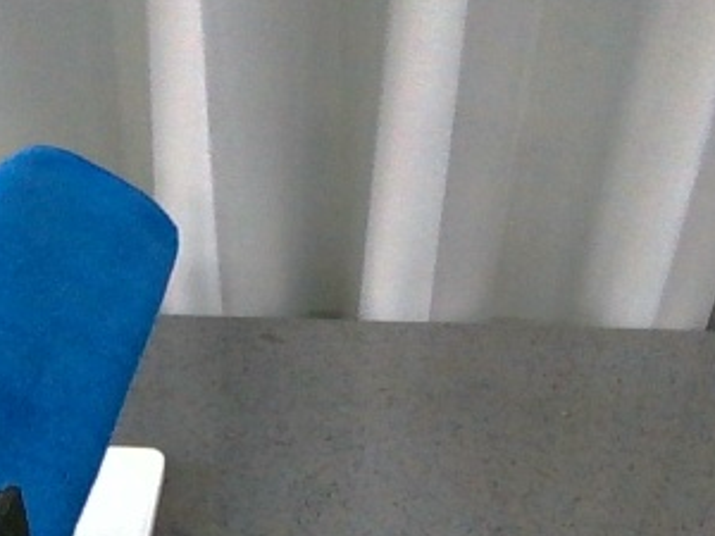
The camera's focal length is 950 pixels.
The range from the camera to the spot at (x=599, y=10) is 0.598 m.
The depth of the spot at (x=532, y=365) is 0.634 m.
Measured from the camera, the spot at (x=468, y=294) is 0.670 m away.
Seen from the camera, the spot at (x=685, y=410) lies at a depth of 0.597 m.
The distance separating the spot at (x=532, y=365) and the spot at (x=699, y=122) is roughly 0.183 m.
